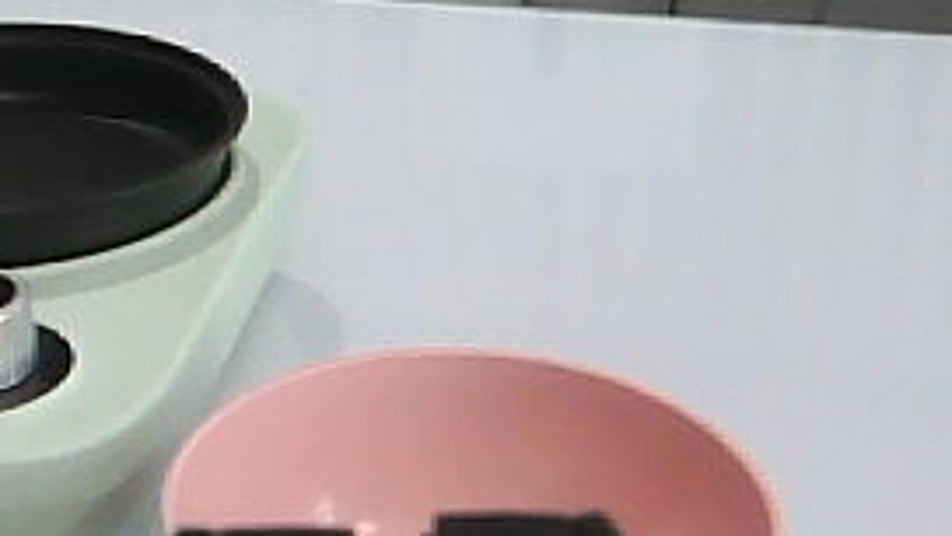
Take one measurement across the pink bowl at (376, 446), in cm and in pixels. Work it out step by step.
Physical size ≈ 13.0 cm
Edges: (170, 479), (774, 511)
Apparent size = √((774 - 170)² + (511 - 479)²) = 605 px
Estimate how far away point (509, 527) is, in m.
0.11
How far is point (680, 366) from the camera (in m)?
0.55
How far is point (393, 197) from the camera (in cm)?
67.3
